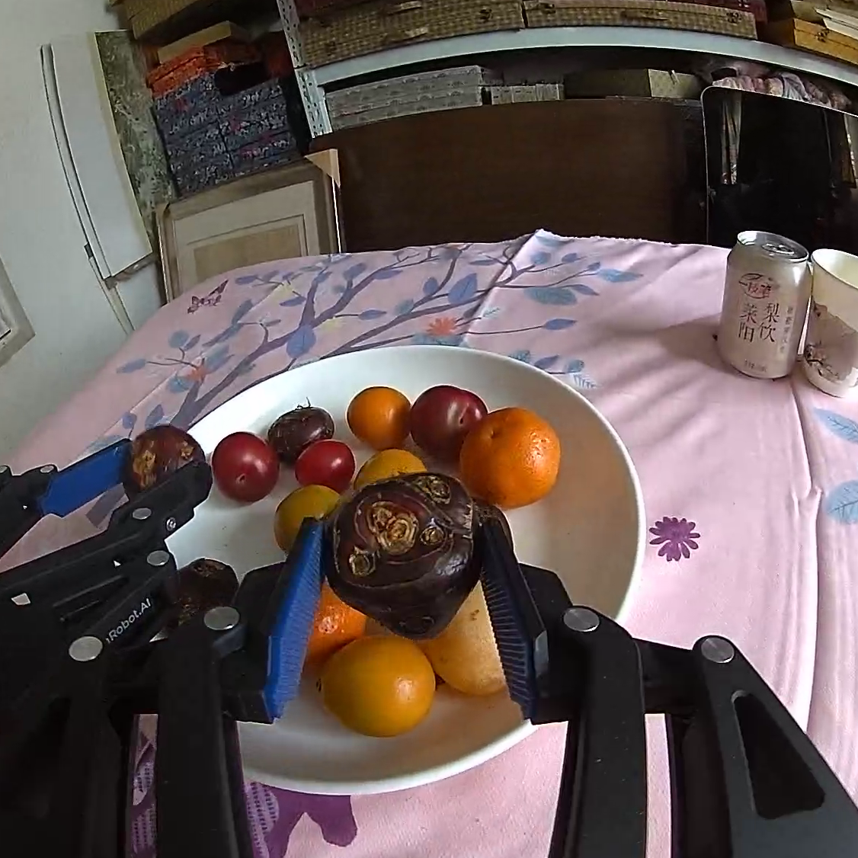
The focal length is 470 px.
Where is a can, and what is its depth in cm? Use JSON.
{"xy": [766, 292], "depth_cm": 21.9}
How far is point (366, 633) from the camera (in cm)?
15.8
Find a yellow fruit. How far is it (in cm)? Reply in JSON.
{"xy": [377, 685], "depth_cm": 12.9}
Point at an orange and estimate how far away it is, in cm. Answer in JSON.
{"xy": [513, 451], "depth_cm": 19.6}
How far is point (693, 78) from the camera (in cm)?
72.8
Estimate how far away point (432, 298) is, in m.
0.415
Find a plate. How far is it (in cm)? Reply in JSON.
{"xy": [584, 530], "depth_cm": 18.6}
